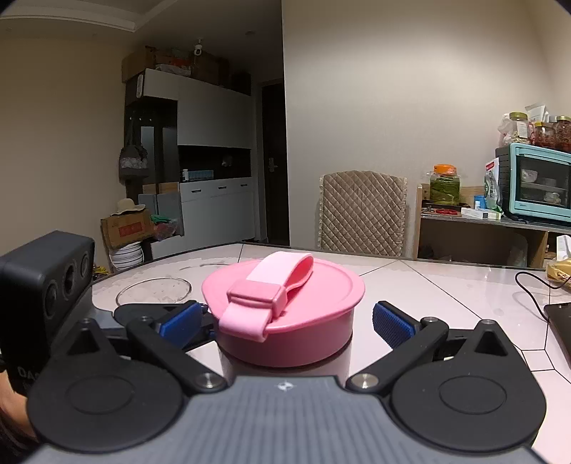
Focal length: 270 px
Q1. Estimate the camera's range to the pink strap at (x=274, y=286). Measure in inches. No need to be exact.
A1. ~5 inches

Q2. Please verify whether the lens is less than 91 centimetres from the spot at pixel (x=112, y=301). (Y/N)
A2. Y

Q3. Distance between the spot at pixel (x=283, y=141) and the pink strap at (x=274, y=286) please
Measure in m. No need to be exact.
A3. ~3.18 metres

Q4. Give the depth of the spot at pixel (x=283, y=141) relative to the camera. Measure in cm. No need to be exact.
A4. ~306 centimetres

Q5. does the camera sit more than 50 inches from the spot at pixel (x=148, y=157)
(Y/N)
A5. Y

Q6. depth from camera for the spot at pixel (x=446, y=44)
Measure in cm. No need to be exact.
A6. ~91 centimetres

